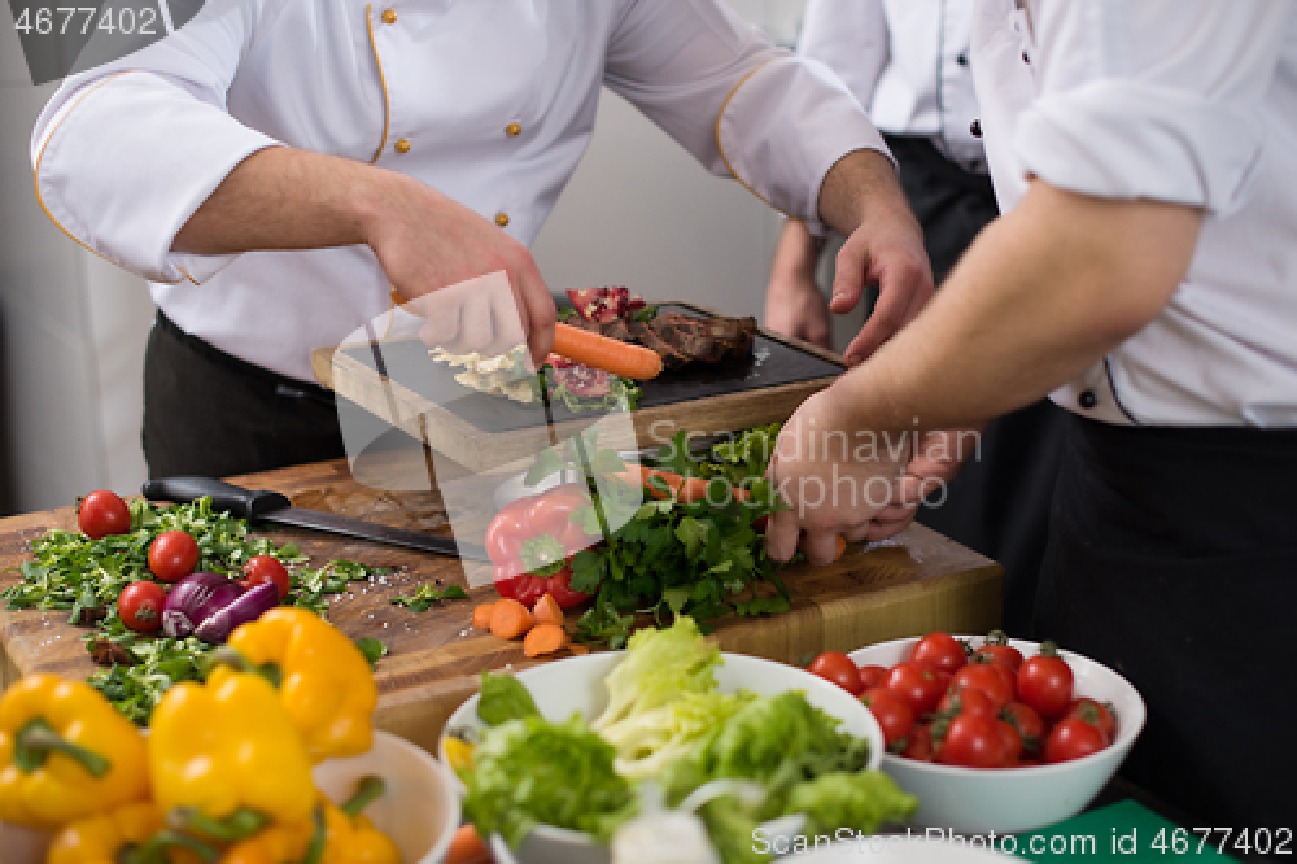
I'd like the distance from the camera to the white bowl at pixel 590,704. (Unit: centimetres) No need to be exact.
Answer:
Roughly 91 centimetres
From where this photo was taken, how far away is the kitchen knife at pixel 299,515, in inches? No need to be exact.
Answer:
Roughly 48 inches
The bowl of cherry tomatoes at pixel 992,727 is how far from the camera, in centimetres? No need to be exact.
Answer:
Roughly 87 centimetres
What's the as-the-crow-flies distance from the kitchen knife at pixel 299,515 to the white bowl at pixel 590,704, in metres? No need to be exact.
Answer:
Roughly 0.40 metres
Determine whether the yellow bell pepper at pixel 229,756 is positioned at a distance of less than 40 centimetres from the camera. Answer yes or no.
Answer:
No
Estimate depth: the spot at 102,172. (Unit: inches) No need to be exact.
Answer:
Roughly 44 inches
